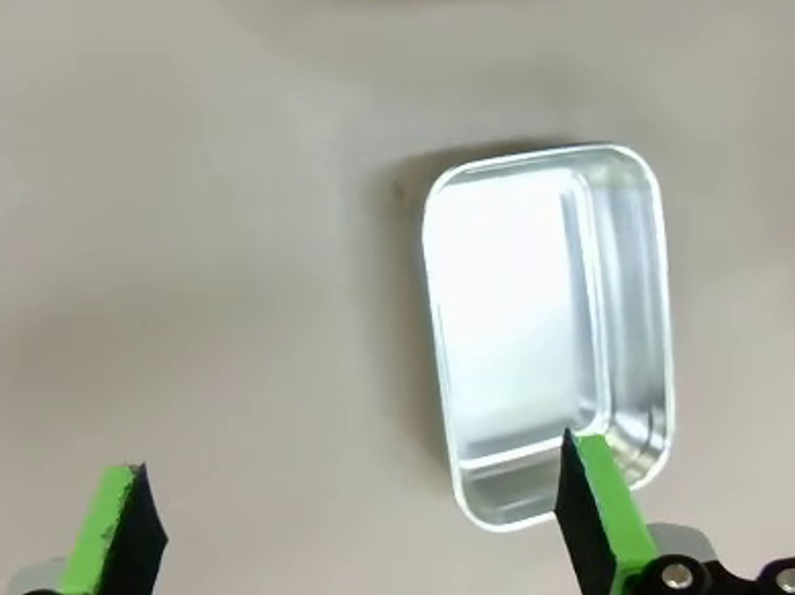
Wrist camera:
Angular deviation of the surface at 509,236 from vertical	89°
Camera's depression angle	72°
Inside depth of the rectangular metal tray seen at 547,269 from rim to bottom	0.050 meters
